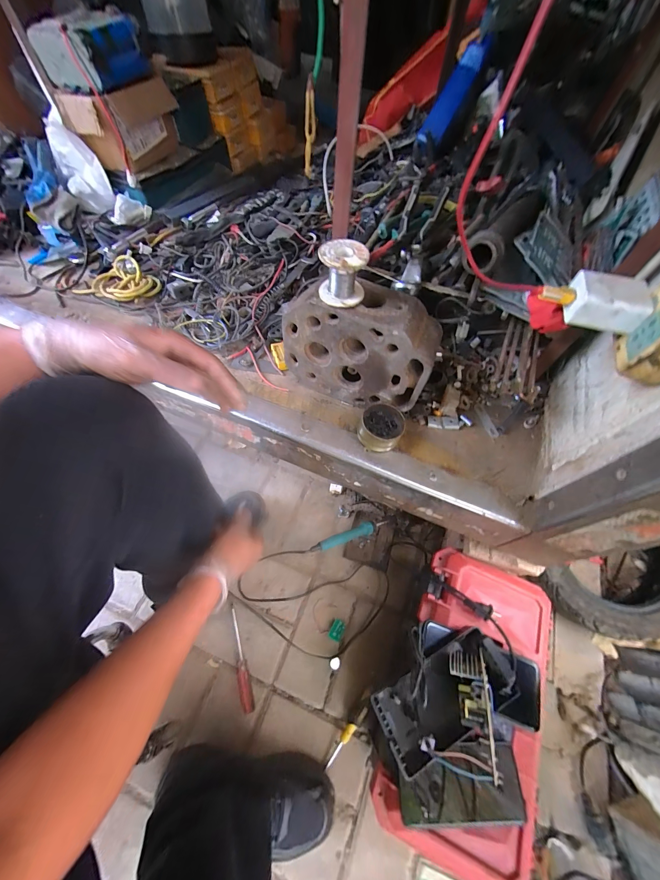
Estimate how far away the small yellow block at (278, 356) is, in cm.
50.9
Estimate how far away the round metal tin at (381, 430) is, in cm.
44.2
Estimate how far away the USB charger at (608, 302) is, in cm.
29.4
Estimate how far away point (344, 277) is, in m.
0.322
